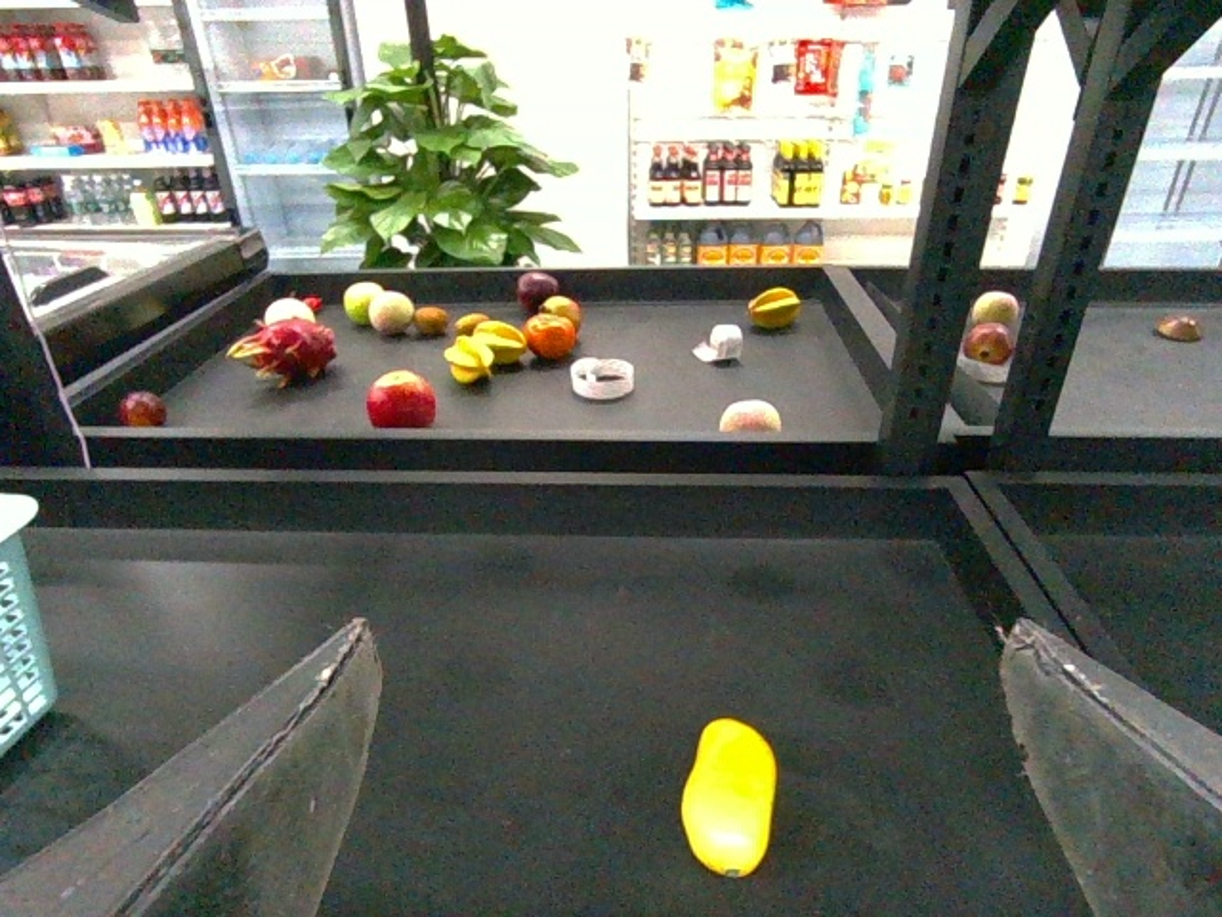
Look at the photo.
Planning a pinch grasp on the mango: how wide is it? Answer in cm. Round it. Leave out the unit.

6

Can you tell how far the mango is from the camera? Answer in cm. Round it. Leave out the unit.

51

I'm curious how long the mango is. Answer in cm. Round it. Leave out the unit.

11

